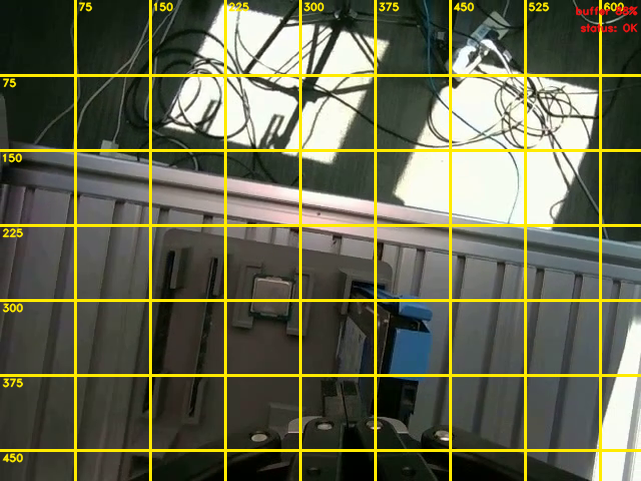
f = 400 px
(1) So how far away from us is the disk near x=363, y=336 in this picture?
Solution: Approx. 26.1 cm
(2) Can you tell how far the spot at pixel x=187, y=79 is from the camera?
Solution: Approx. 119.5 cm
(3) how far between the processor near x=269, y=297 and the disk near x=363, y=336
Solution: Approx. 11.1 cm
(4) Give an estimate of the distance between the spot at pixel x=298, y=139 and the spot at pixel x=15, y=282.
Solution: Approx. 95.5 cm
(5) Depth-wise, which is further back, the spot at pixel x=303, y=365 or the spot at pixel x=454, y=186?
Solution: The spot at pixel x=454, y=186
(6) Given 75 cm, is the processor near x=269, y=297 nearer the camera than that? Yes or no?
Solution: Yes
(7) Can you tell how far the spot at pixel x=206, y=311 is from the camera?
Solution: Approx. 33.0 cm
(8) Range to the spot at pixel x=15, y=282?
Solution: Approx. 34.9 cm
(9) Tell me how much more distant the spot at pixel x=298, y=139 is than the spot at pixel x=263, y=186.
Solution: Approx. 84.6 cm
